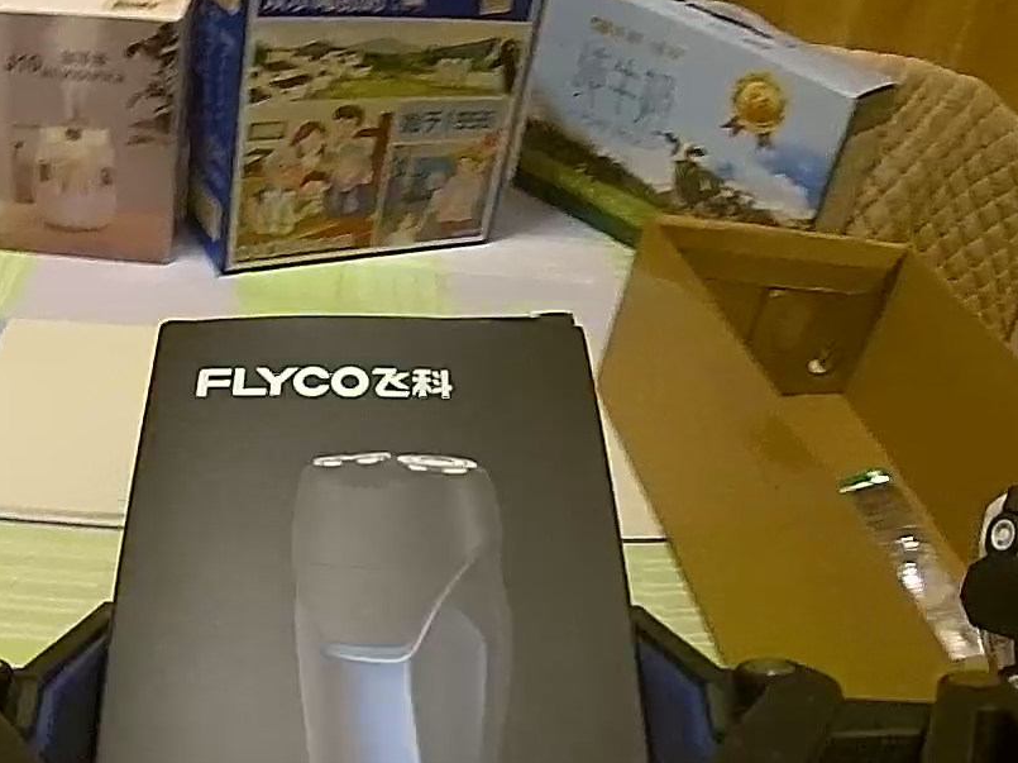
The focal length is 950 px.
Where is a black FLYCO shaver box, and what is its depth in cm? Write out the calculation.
Location: (369, 666)
Edges: (116, 606), (628, 608)
Apparent size = √((628 - 116)² + (608 - 606)²) = 512 px
Physical size ≈ 7.3 cm
Distance = focal length × physical size / apparent size = 950 × 7.3 / 512 = 13.5 cm
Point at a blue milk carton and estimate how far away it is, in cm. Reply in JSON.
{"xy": [369, 4], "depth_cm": 56.4}
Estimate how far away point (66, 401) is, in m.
0.52
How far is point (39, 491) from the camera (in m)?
0.46
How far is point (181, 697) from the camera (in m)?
0.12
